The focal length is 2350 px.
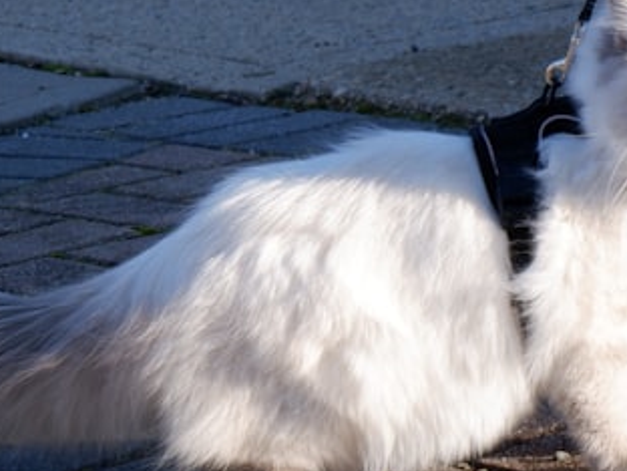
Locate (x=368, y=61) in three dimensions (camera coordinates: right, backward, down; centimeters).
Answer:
(13, -557, -41)

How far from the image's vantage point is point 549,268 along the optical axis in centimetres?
317

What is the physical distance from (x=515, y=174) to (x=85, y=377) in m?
0.64

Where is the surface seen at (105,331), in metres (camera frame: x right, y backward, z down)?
(-0.28, -3.21, 0.13)

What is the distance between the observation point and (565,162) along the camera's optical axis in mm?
3207

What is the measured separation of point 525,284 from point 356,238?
24 cm

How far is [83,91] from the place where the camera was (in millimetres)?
5530

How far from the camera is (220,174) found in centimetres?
484

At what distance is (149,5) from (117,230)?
185 cm

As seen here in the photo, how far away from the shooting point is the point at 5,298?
132 inches

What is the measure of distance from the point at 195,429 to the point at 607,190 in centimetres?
65

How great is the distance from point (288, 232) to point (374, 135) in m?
0.29

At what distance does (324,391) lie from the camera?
10.4ft

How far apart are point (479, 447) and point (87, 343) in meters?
0.58

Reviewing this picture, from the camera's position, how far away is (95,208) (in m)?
4.68

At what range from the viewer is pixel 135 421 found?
3.20 m

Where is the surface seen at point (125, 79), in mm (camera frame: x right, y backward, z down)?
(-446, -5614, -371)

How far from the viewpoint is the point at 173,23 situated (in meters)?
6.07
